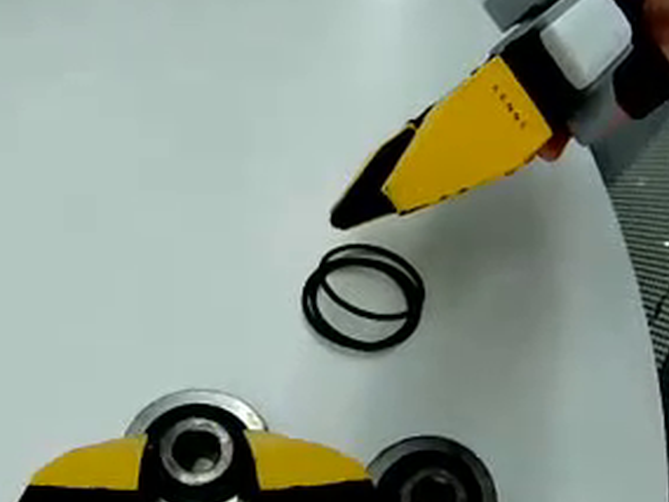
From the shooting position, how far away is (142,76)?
309 millimetres

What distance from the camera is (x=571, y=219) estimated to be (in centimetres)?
25.4

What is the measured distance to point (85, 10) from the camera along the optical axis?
41.0 centimetres

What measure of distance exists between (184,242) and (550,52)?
15.8 centimetres

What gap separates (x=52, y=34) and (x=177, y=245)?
30.8 centimetres

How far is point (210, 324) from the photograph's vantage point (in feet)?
0.578

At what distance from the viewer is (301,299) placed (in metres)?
0.188

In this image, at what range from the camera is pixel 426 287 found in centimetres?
20.5

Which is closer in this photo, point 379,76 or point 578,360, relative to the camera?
point 578,360

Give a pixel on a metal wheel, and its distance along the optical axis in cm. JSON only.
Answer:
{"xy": [196, 451], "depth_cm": 12.4}

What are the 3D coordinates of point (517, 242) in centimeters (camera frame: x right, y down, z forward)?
(9.1, -0.2, 23.4)

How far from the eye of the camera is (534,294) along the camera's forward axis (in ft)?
0.691

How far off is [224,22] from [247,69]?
0.104m

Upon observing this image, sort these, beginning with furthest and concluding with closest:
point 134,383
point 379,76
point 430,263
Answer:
point 379,76 → point 430,263 → point 134,383

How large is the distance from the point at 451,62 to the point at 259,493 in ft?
1.235

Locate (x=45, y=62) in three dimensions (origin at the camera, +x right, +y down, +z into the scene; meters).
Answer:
(-0.218, -0.148, 0.317)

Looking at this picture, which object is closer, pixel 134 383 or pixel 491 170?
pixel 491 170

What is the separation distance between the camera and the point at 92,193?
0.711 ft
